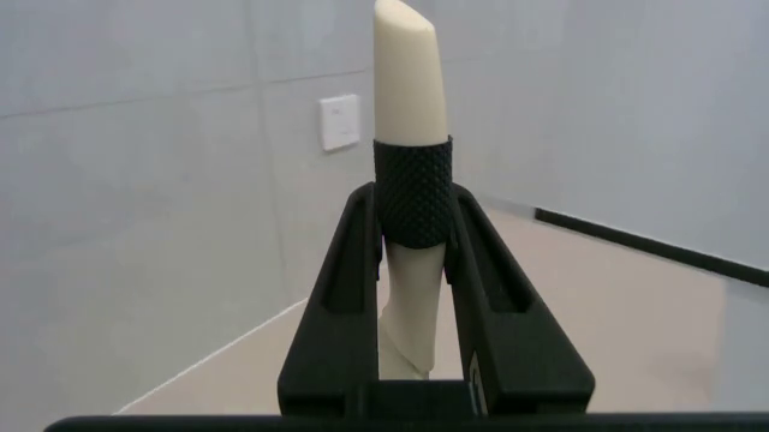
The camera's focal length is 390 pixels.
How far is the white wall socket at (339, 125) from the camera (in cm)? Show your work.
True span ≈ 8.2 cm
Edges: (338, 96), (341, 147)
Span in pixels = √((341 − 338)² + (147 − 96)²) = 51 px
Distance from the camera = focal length × true span ÷ span in pixels = 390 × 8.2 ÷ 51 = 62.7 cm
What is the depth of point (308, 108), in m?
0.595
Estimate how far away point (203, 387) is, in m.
0.553
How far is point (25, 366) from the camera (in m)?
0.424
